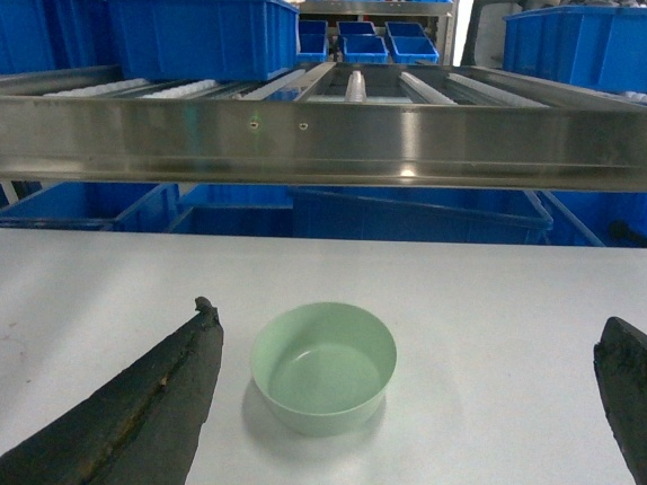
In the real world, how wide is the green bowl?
119 mm
